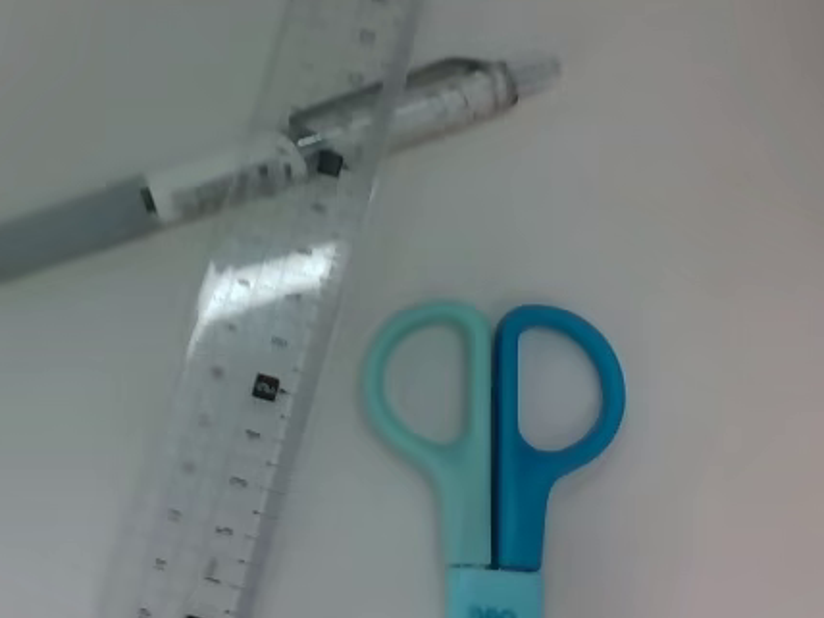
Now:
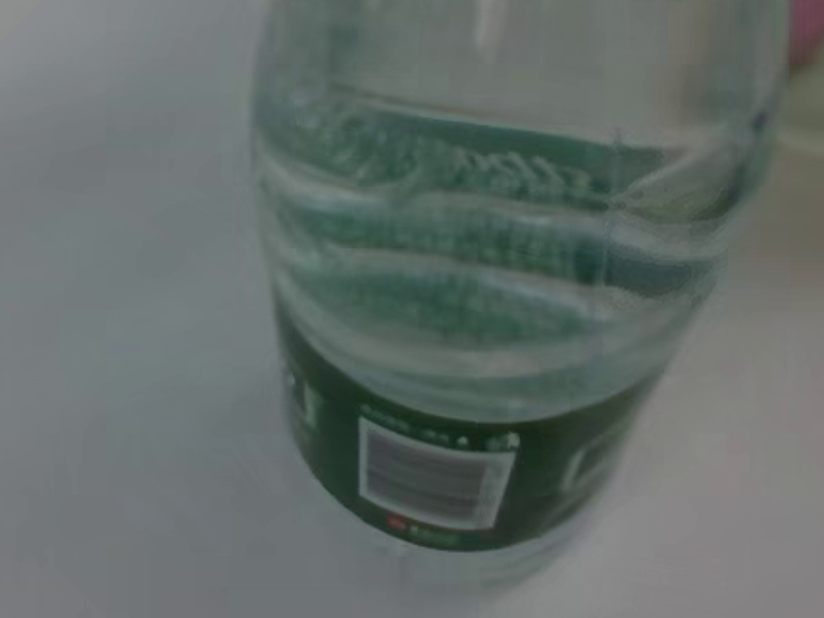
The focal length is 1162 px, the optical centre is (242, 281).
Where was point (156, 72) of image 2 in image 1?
out of view
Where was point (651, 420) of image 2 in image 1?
out of view
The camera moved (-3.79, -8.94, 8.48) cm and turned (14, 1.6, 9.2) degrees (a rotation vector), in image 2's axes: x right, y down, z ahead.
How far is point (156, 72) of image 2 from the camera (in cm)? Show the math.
Match in image 1: out of view, so can't triangulate
Depth by eye ≈ 28.3 cm
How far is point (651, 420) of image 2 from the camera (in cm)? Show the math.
Match in image 1: out of view, so can't triangulate
Depth by eye ≈ 22.8 cm
